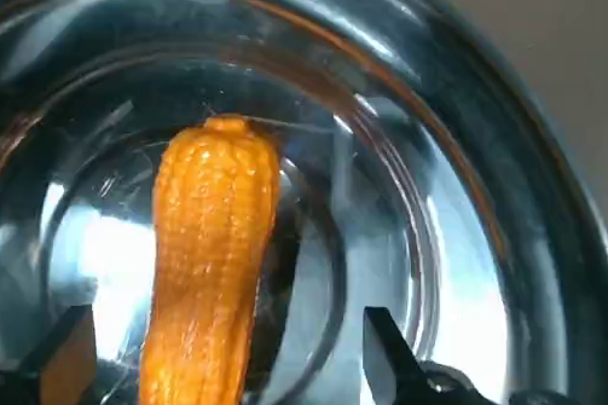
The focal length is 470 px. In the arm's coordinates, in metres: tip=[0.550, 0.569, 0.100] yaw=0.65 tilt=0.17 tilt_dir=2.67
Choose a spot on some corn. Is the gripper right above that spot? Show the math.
Corn: pixel (207, 256)
Where the gripper would land: (239, 296)
Error right in the picture ≈ -0.012 m
Error up in the picture ≈ 0.015 m
Picture right, in the arm's axes = (cos(yaw), sin(yaw)) = (cos(0.65), sin(0.65)) = (0.796, 0.605)
Picture up, in the arm's axes = (-sin(yaw), cos(yaw)) = (-0.605, 0.796)
Move = error right * picture right + error up * picture up = -0.012 * (0.796, 0.605) + 0.015 * (-0.605, 0.796) = (-0.019, 0.005) m
New position = tip + move = (0.550, 0.569) + (-0.019, 0.005) = (0.531, 0.574) m
Distance to move = sqrt((-0.019)^2 + 0.005^2) = 0.01965 m
Lined up (within 0.02 m)? 0.01965 < 0.02, so yes
